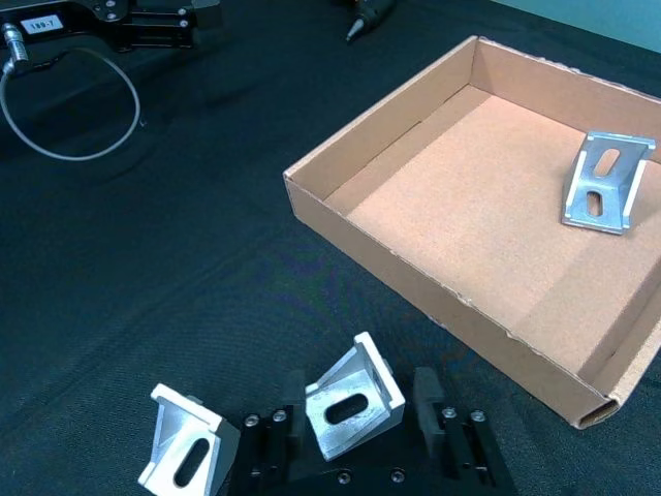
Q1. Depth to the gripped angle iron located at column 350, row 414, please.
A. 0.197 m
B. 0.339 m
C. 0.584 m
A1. A

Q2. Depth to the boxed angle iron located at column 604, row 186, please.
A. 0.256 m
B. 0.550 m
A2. A

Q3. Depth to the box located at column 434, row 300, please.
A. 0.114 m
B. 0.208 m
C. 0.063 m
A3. B

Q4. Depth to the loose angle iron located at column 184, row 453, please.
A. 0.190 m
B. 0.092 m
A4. A

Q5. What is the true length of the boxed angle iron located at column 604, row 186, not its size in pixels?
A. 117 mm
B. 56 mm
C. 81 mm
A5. B

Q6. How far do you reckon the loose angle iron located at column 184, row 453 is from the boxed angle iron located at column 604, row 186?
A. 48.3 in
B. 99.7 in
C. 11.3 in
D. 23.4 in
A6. C

